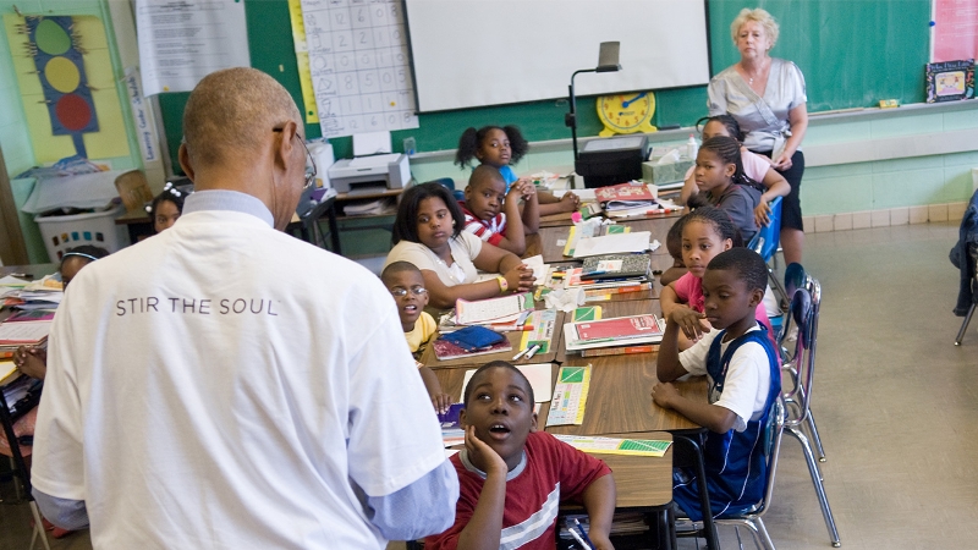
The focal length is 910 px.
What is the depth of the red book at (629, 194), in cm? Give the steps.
Opposite edges: (595, 195), (655, 193)
Physical size ≈ 30.4 cm
Apparent size = sqrt((655 - 595)^2 + (195 - 193)^2) = 60 px
Distance = focal length * physical size / apparent size = 910 * 30.4 / 60 = 461.1 cm
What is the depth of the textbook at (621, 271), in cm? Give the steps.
Opposite edges: (581, 267), (650, 264)
Physical size ≈ 25.6 cm
Apparent size = sqrt((650 - 581)^2 + (267 - 264)^2) = 69 px
Distance = focal length * physical size / apparent size = 910 * 25.6 / 69 = 337.6 cm
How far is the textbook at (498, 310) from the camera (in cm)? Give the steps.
Opposite edges: (455, 314), (533, 305)
Physical size ≈ 27.7 cm
Apparent size = sqrt((533 - 455)^2 + (314 - 305)^2) = 79 px
Distance = focal length * physical size / apparent size = 910 * 27.7 / 79 = 319.1 cm
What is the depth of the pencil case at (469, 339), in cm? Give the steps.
Opposite edges: (440, 337), (505, 338)
Physical size ≈ 20.6 cm
Apparent size = sqrt((505 - 440)^2 + (338 - 337)^2) = 65 px
Distance = focal length * physical size / apparent size = 910 * 20.6 / 65 = 288.4 cm
